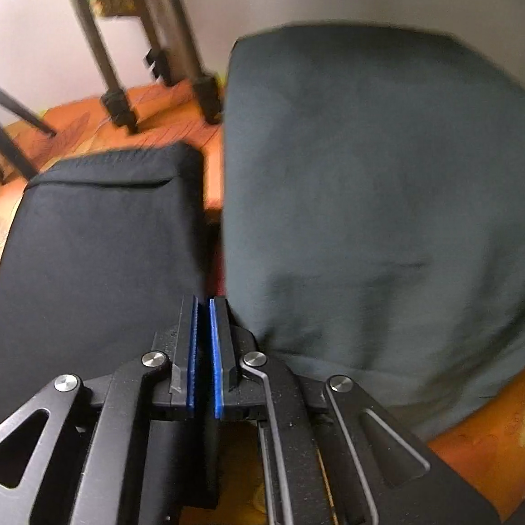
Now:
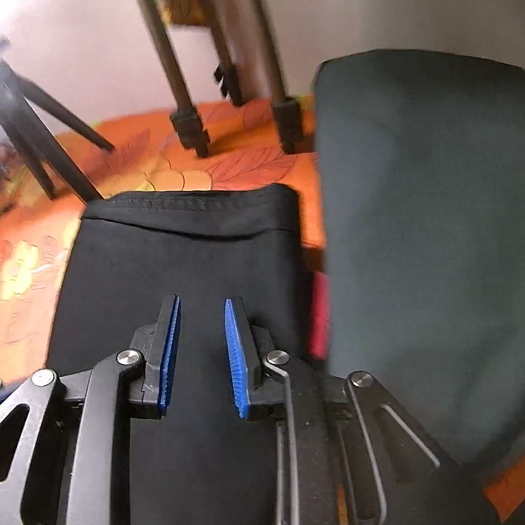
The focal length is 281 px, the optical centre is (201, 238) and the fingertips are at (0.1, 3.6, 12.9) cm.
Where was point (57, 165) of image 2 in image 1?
[6, 151]
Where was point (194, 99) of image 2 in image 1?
[123, 82]
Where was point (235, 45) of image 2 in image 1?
[164, 31]
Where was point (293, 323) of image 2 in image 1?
[195, 262]
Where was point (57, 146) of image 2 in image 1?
[6, 133]
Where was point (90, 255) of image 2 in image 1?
[31, 222]
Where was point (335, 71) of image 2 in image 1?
[244, 46]
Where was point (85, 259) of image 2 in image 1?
[27, 226]
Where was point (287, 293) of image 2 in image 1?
[186, 235]
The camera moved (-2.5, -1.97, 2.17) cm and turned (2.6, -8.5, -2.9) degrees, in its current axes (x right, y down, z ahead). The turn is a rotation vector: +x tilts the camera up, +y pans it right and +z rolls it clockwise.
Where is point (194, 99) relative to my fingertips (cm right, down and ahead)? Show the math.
Same point in image 1: (123, 82)
Lens distortion: too large to triangulate
Depth by eye: about 30.0 cm
Right of the camera: about -0.8 cm
Down from the camera: about -16.2 cm
From the fingertips = (right, down, depth) - fingertips = (-0.8, -16.2, 30.0) - (0.1, 3.6, 12.9) = (-0.9, -19.8, 17.1) cm
Is that point where the fingertips would close? no
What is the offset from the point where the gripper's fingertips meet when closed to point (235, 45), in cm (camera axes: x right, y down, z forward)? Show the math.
Same point in image 1: (164, 31)
Lens distortion: too large to triangulate
Depth by eye: about 22.0 cm
Right of the camera: about 3.2 cm
Down from the camera: about -18.4 cm
From the fingertips = (right, down, depth) - fingertips = (3.2, -18.4, 22.0) - (0.1, 3.6, 12.9) = (3.1, -22.0, 9.1) cm
Is that point where the fingertips would close? no
